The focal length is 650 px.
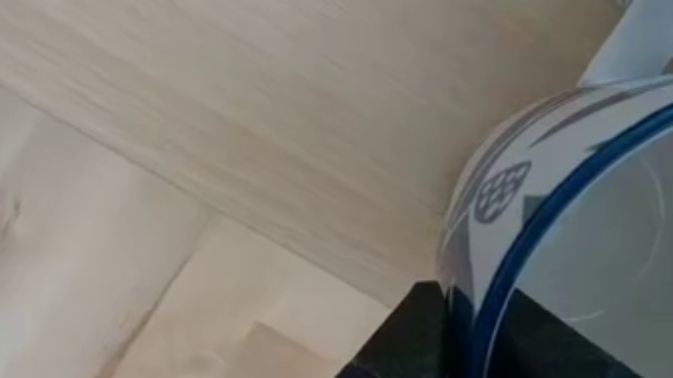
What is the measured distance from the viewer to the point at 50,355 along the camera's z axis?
337 millimetres

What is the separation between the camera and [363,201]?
0.199 m

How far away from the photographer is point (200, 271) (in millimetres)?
340

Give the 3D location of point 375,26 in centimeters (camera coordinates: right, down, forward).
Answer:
(1.2, -4.8, 19.2)

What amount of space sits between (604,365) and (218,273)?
0.935 feet

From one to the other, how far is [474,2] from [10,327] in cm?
27.2

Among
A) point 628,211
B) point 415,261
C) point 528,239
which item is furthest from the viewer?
point 415,261

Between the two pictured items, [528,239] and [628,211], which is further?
[628,211]

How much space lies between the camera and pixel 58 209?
328mm

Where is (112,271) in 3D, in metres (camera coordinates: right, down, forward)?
(-0.110, 0.041, 0.335)

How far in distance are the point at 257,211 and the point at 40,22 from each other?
75 millimetres

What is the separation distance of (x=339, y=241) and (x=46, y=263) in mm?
193

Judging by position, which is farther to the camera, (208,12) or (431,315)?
(208,12)

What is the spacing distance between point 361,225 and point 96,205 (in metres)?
0.179

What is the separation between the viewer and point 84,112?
0.183 meters

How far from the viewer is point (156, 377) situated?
0.344 metres

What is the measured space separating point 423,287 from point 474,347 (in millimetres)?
20

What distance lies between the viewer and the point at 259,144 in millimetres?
191

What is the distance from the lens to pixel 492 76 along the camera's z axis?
0.200 m

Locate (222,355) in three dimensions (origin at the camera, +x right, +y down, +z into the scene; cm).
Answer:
(-5.9, 8.7, 34.7)

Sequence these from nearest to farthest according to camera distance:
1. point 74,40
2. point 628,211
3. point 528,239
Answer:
point 528,239
point 628,211
point 74,40

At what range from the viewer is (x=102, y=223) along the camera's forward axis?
0.331m

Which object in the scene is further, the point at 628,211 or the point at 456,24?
the point at 456,24
